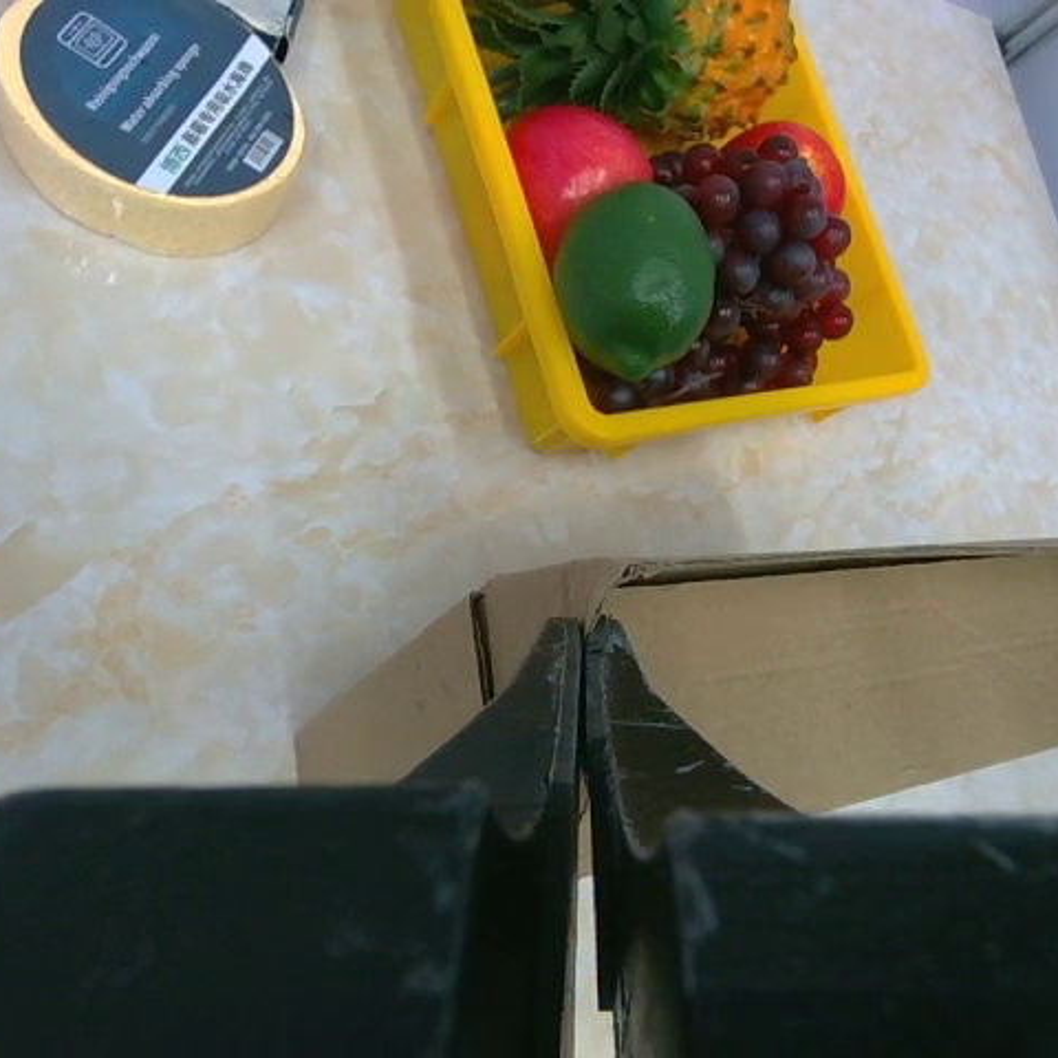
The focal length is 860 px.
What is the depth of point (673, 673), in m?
0.200
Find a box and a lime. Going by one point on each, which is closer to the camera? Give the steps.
Box: pixel (856, 677), depth ≈ 22.2 cm
Lime: pixel (635, 270), depth ≈ 33.1 cm
Depths: 22.2 < 33.1
Answer: box
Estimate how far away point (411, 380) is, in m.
0.391
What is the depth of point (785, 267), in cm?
39.5
